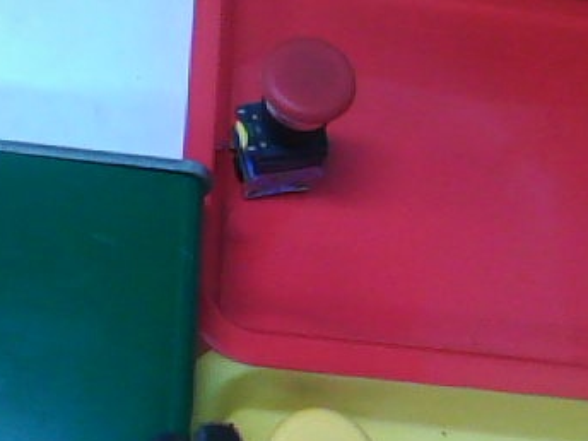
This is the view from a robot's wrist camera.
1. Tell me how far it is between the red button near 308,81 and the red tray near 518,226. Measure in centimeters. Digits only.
14.3
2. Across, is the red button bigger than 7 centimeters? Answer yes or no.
No
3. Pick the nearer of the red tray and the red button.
red button
